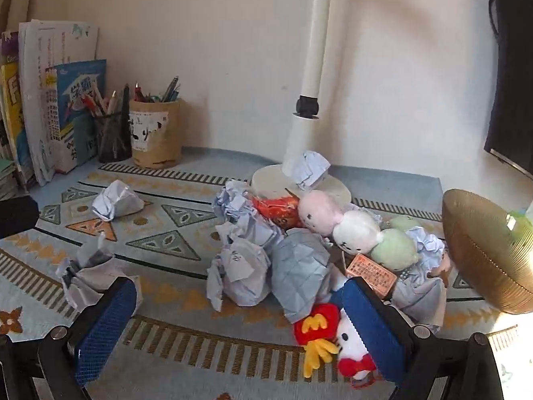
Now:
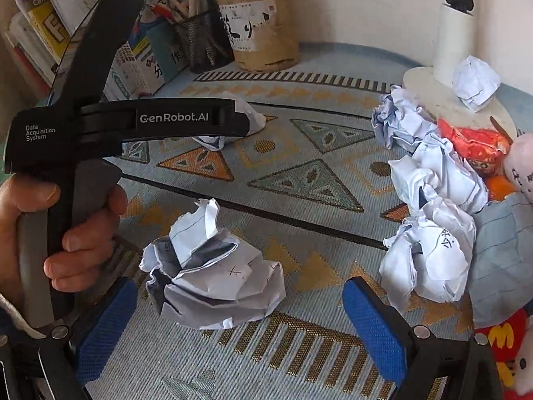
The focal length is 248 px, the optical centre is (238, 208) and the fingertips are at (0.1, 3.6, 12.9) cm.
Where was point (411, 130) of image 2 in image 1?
[237, 207]
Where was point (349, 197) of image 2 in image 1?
[192, 252]
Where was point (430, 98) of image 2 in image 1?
[270, 187]
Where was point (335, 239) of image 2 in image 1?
[179, 275]
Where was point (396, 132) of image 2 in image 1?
[228, 210]
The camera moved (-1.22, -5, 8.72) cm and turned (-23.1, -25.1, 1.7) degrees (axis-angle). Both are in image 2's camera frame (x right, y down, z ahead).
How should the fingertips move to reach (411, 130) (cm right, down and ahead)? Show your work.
In image 1: (237, 207)
Lens distortion: too large to triangulate
Depth by eye ≈ 13.5 cm
Right of the camera ≈ 12.1 cm
Down from the camera ≈ -5.4 cm
Offset = (right, down, depth) - fingertips = (12.1, -5.4, 13.5) - (0.1, 3.6, 12.9) = (12.0, -9.0, 0.6) cm
Would closing now pinch that exact spot? no
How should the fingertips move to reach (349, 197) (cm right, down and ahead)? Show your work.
In image 1: (192, 252)
Lens distortion: too large to triangulate
Depth by eye ≈ 15.9 cm
Right of the camera ≈ 7.7 cm
Down from the camera ≈ -0.8 cm
Offset = (right, down, depth) - fingertips = (7.7, -0.8, 15.9) - (0.1, 3.6, 12.9) = (7.6, -4.4, 3.0) cm
Would closing now pinch that exact spot? no
